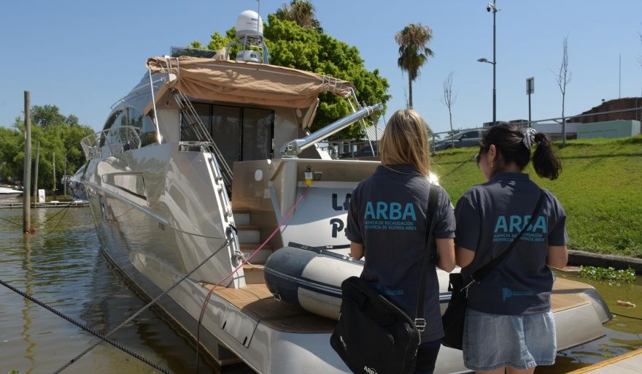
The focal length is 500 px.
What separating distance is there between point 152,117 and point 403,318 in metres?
5.62

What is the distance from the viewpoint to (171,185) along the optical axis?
514 cm

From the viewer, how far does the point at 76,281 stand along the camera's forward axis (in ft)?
28.0

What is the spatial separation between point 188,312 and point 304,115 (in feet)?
12.9

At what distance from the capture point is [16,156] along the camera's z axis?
4825 centimetres

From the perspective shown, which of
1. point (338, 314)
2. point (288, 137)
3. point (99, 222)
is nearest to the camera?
point (338, 314)

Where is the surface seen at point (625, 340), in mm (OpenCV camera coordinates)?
(3079, 1552, 5059)

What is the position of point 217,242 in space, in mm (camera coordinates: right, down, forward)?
(-933, 494, 4492)

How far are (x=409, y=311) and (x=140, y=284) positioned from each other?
5.99 meters

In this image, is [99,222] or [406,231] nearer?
[406,231]

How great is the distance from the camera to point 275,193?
5.14m

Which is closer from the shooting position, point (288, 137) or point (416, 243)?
point (416, 243)

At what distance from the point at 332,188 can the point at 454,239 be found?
3.06m

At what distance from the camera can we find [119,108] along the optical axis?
856 cm

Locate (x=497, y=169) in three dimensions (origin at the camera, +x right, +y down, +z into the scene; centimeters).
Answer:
(83, -8, 235)

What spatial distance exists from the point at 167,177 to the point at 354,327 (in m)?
3.56

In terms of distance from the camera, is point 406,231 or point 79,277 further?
point 79,277

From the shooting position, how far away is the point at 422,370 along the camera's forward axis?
7.11 ft

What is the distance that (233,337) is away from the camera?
147 inches

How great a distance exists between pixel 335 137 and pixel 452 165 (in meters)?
6.28

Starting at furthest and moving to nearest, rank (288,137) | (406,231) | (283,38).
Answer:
1. (283,38)
2. (288,137)
3. (406,231)

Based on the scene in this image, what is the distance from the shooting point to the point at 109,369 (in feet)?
15.3

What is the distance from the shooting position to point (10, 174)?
53.7m
